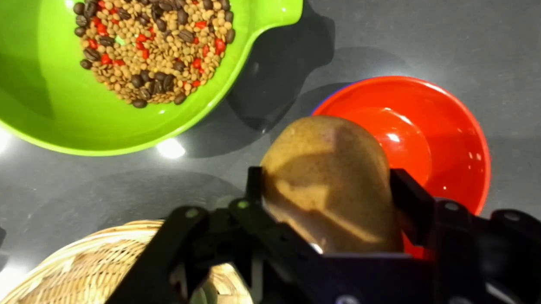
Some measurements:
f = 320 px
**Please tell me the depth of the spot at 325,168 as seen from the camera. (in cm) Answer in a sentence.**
It's roughly 14.4 cm from the lens.

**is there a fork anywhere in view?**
No, no fork in view.

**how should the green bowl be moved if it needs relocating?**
Keep it level and move it slowly so the loose bits inside don't spill.

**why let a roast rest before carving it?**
Resting helps the meat hold on to its juices when it's cut.

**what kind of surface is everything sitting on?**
A dark gray, glossy surface that reflects the lights.

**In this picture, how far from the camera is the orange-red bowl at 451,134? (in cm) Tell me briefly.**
23.9 cm or so.

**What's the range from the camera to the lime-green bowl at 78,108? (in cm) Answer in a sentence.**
I'd say 23.1 cm.

